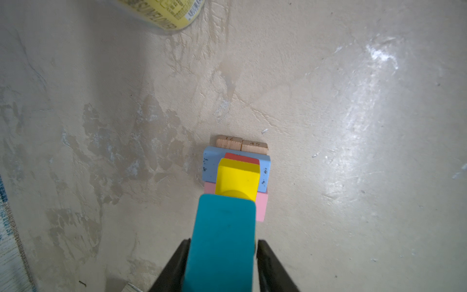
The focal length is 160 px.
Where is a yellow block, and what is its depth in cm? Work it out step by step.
Location: (237, 181)
Edges: (217, 175), (258, 183)
Size in pixels = sqrt((258 - 217)^2 + (183 - 175)^2) = 42 px
True size ≈ 3.0 cm
Distance = focal length * true size / size in pixels = 160 * 3.0 / 42 = 11.4 cm
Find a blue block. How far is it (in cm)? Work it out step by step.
Location: (221, 253)
Edges: (190, 242), (254, 247)
Size in pixels = sqrt((254 - 190)^2 + (247 - 242)^2) = 64 px
True size ≈ 2.9 cm
Distance = focal length * true size / size in pixels = 160 * 2.9 / 64 = 7.2 cm
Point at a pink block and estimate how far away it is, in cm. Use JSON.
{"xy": [210, 187], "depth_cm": 15.7}
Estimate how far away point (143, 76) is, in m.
0.172
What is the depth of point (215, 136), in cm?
17.4
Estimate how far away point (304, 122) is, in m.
0.154
